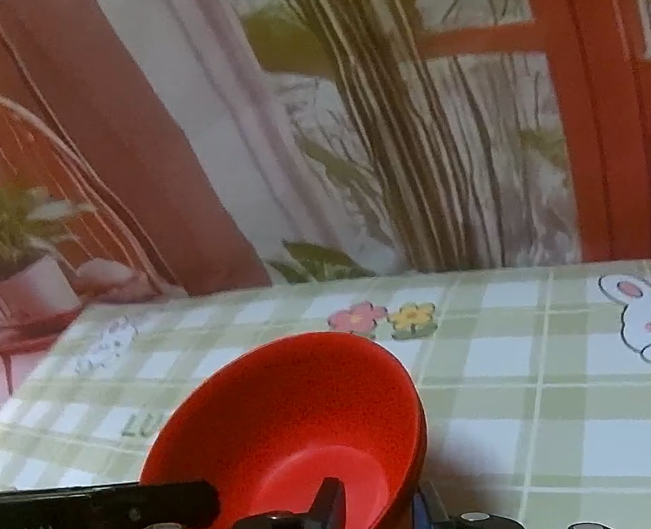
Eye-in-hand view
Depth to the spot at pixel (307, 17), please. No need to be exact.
33 cm
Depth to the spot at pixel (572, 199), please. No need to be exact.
34 cm
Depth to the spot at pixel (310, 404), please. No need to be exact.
22 cm
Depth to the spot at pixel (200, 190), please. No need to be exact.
46 cm
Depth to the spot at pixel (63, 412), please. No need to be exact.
40 cm
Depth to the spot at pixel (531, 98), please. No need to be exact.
31 cm
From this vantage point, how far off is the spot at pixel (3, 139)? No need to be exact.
46 cm
